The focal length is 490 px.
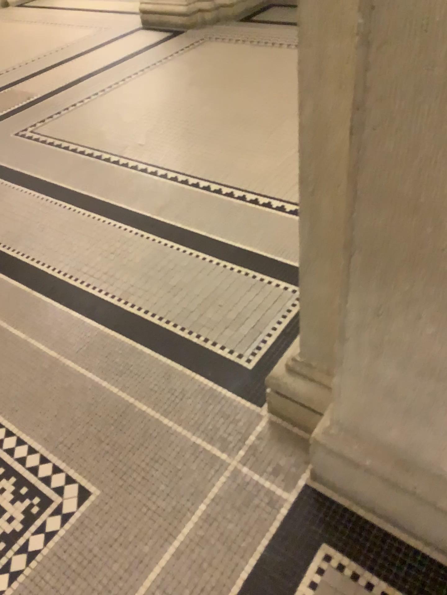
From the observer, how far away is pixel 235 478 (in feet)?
4.82

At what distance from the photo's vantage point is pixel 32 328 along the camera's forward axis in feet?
6.78

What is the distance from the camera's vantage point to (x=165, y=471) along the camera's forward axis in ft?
4.95

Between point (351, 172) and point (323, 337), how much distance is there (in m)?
0.66

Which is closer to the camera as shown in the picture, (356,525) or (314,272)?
(314,272)

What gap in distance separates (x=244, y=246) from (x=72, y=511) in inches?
52.9

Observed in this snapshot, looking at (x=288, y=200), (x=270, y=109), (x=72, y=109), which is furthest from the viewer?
(x=72, y=109)

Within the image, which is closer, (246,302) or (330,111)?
(330,111)

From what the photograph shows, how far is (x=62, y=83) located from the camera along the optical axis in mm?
4473

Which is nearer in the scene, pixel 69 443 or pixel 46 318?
pixel 69 443

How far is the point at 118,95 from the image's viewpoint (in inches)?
161

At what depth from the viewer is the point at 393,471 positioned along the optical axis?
1193 mm

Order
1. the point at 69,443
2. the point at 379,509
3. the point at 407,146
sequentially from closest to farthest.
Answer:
the point at 407,146 → the point at 379,509 → the point at 69,443

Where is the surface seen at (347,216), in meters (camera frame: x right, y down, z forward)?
(0.21, -0.13, 0.83)

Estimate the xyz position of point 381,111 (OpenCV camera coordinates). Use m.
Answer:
(0.22, -0.25, 0.69)

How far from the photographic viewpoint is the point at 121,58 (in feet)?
16.1

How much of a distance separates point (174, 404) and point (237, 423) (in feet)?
0.77

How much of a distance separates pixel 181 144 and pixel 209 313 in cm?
163

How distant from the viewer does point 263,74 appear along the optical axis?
4.08m

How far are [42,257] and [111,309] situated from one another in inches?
23.7

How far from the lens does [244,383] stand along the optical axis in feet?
5.67

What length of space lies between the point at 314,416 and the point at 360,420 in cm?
33

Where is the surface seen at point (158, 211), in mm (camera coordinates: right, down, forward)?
(-348, -433, 2650)
